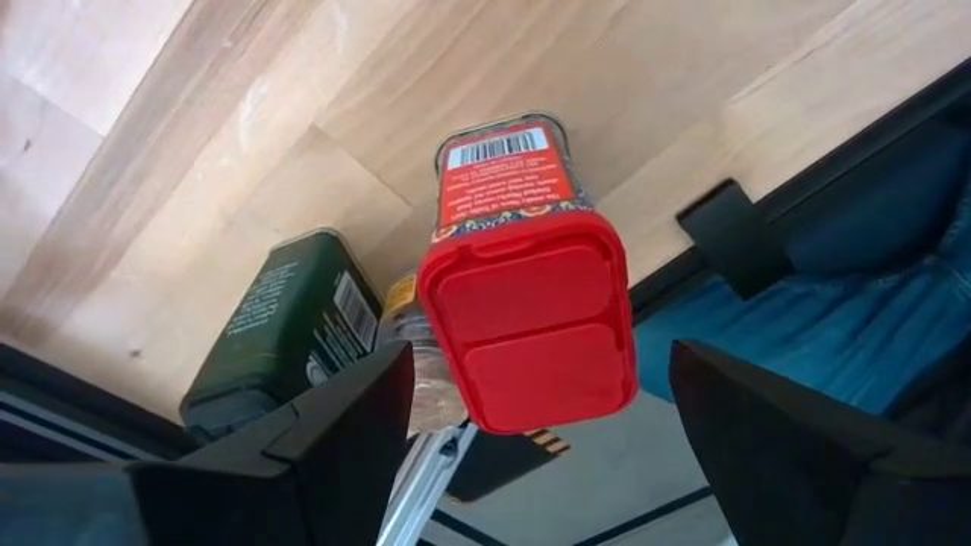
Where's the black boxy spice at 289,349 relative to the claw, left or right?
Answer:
Left.
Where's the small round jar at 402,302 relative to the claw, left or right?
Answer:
Left.
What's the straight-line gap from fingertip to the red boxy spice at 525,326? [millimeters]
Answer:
Roughly 12 mm.
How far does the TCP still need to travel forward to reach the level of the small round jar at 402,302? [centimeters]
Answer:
Roughly 7.2 cm.
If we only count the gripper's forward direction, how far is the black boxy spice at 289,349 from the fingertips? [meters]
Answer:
Roughly 0.032 m.
